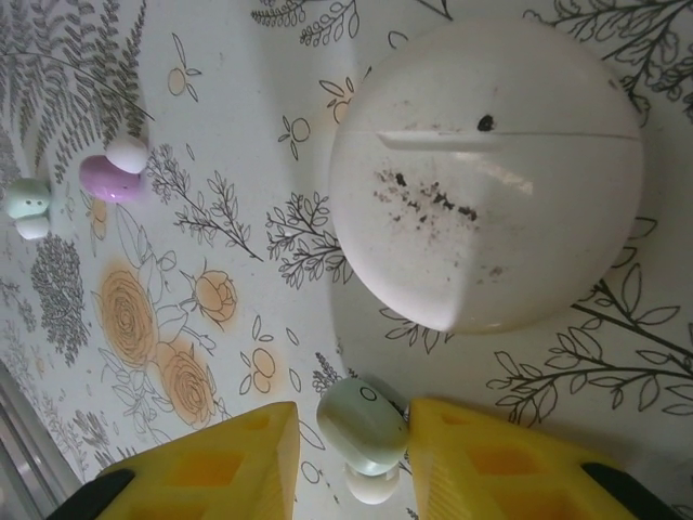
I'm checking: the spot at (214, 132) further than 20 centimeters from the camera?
No
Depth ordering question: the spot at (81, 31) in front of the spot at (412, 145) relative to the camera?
No
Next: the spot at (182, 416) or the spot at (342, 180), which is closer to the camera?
The spot at (342, 180)
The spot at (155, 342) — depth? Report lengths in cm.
Roughly 15.2 centimeters
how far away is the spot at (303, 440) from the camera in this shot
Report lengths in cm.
Roughly 11.5 centimeters
